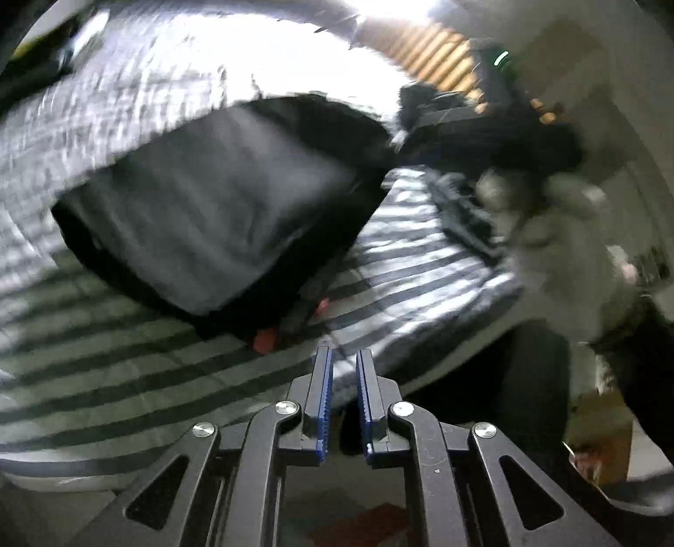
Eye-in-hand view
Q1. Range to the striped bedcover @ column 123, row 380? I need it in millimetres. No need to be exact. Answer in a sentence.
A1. That's 121 mm.

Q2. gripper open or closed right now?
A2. Slightly open

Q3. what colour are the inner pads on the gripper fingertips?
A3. Blue

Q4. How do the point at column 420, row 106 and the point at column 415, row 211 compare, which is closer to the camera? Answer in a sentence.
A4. Pretty sure it's the point at column 415, row 211.

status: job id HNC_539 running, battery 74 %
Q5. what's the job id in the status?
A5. The job id is HNC_539.

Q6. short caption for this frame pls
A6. Gripper facing a bed with dark items on it

